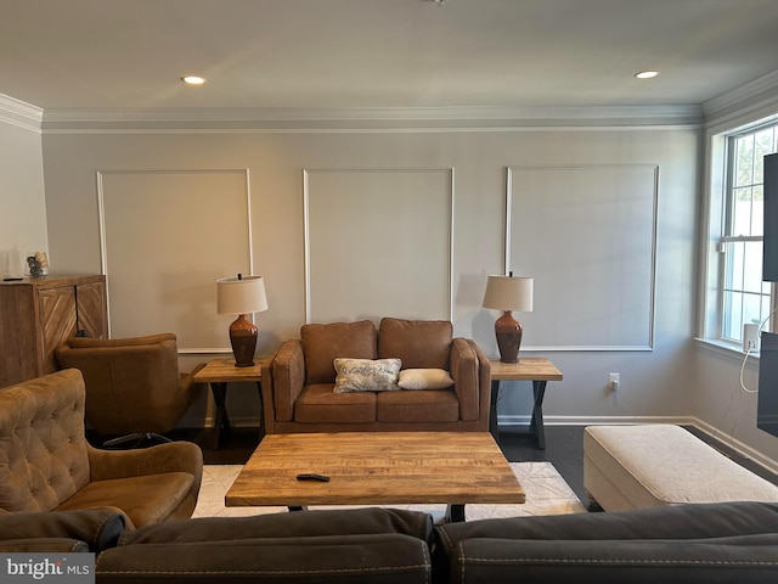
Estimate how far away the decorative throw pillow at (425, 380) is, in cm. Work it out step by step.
Endpoints: (397, 382), (454, 382)
True size ≈ 38.4 cm
Apparent size = 454 - 397 = 57 px
Focal length ≈ 500 px
Distance = focal length * true size / apparent size = 500 * 38.4 / 57 = 336.8 cm
